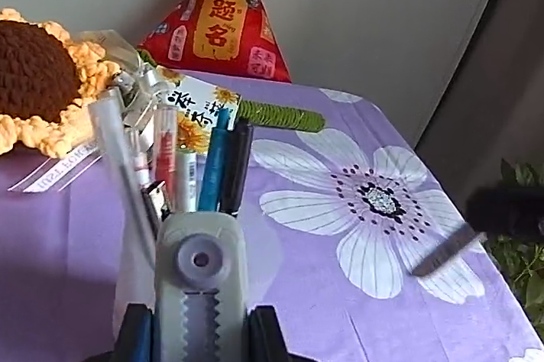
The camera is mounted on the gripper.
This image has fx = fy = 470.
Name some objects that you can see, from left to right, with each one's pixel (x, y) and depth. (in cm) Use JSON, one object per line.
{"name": "blue pen", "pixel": [208, 198], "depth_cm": 23.4}
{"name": "black pen", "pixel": [239, 143], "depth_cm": 22.8}

